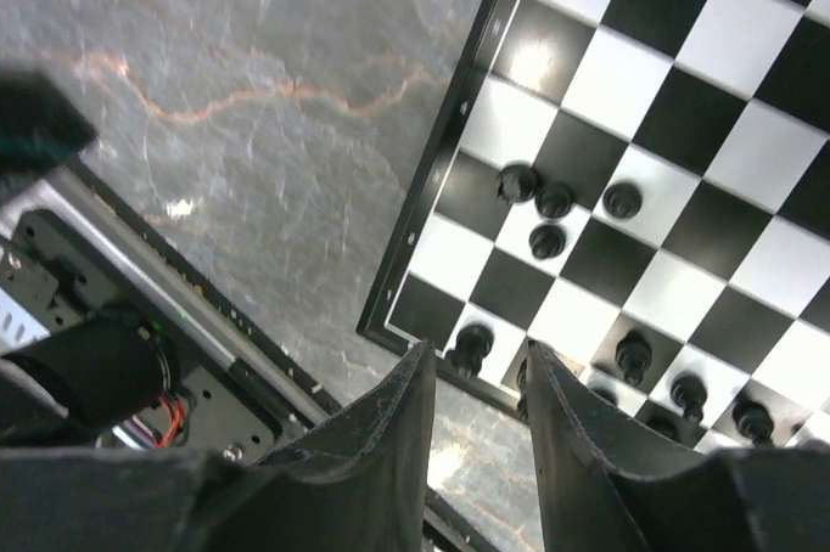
Taken left-right from the claw, the board at (752, 207) is located 10.7 centimetres to the right.
The forward distance from the fingertips along the gripper's axis to the board at (752, 207) is 7.5 centimetres.
